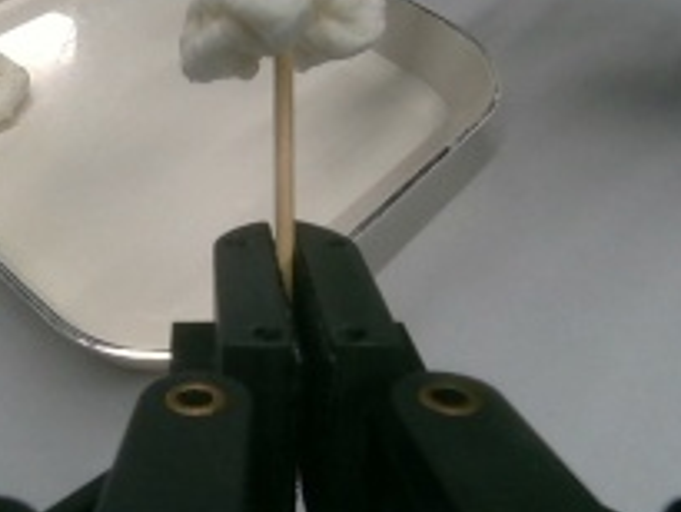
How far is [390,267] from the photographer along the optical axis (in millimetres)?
186

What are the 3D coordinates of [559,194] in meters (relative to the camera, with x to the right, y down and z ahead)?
(0.059, -0.017, 0.216)

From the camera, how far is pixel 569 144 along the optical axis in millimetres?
231

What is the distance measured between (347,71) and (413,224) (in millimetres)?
60

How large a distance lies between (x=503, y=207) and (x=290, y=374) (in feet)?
0.47

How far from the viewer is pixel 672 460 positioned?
0.557 feet

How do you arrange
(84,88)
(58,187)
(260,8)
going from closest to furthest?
(260,8) < (58,187) < (84,88)

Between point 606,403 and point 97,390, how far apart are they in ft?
0.37

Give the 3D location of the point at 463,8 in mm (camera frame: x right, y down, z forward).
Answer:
(42, -88, 268)

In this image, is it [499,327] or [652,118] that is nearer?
[499,327]

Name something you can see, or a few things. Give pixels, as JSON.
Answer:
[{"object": "thin wooden skewer", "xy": [284, 128]}]

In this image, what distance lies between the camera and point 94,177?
0.587 ft

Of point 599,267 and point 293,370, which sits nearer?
point 293,370

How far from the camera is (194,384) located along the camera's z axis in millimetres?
71

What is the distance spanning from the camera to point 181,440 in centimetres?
6.2

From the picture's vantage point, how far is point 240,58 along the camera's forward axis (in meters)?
0.08

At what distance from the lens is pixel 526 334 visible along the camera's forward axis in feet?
0.60

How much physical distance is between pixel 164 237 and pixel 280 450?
106 mm
